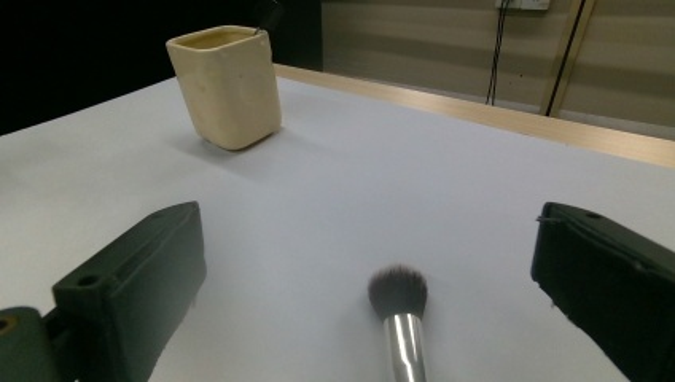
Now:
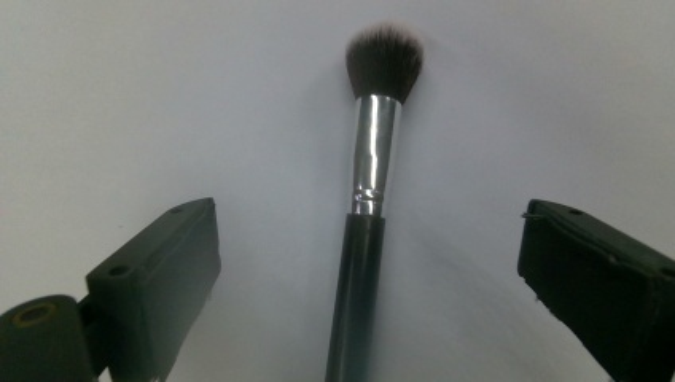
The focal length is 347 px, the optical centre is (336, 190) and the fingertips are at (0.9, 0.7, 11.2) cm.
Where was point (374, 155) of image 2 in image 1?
[408, 362]
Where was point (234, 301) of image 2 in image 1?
out of view
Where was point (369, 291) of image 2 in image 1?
out of view
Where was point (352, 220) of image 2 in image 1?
out of view
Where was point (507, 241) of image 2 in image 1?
out of view
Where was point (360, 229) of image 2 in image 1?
out of view
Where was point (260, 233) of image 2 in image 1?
out of view
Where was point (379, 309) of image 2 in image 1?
out of view
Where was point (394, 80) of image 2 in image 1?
[411, 300]
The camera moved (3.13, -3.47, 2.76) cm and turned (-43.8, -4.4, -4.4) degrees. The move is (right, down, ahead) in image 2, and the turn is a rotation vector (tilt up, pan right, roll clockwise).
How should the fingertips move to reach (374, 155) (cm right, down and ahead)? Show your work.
Match in image 1: (408, 362)
Lens distortion: small
Without the rotation = (408, 362) rotated by (43.8, 4.4, 4.4) degrees = (429, 88)
Shift in y = 88 - 155 = -67 px
Pixels from centre = 88 - 190 = -102 px
Depth = (focal length · move down - pixels from centre · move ahead) / shift = (347 · (-3.47) - (-102) · 2.76) / (-67) = (-1204.09 - (-281.52)) / (-67) = -922.57 / (-67) = 13.8 cm
Right of the camera = (x - centre x) · depth / focal length = (374 - 336) · 13.8 / 347 = 1.5 cm
Down from the camera = (y - centre y) · depth / focal length = (155 - 190) · 13.8 / 347 = -1.4 cm
Offset = (right, down, depth) - fingertips = (1.5, -1.4, 13.8) - (0.9, 0.7, 11.2) = (0.6, -2.1, 2.6) cm
Between the fingers? no
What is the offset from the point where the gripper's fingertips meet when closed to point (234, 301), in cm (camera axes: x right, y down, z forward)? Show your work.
Match in image 1: out of view, so can't triangulate
Estimated depth ≈ 15.7 cm
Right of the camera = (x - centre x) · depth / focal length = (234 - 336) · 15.7 / 347 = -4.6 cm
Down from the camera = (y - centre y) · depth / focal length = (301 - 190) · 15.7 / 347 = 5.0 cm
Offset = (right, down, depth) - fingertips = (-4.6, 5.0, 15.7) - (0.9, 0.7, 11.2) = (-5.5, 4.3, 4.5) cm
Between the fingers? no
